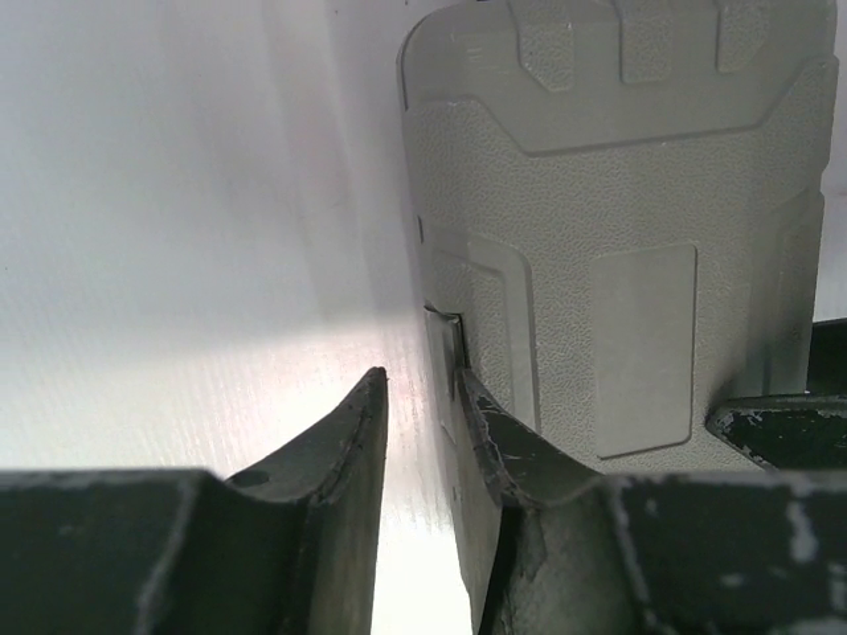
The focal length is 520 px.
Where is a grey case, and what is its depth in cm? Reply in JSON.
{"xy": [618, 158], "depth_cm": 13.8}
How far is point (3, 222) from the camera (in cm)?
16.0
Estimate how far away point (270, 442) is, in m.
0.194
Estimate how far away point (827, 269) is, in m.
0.204
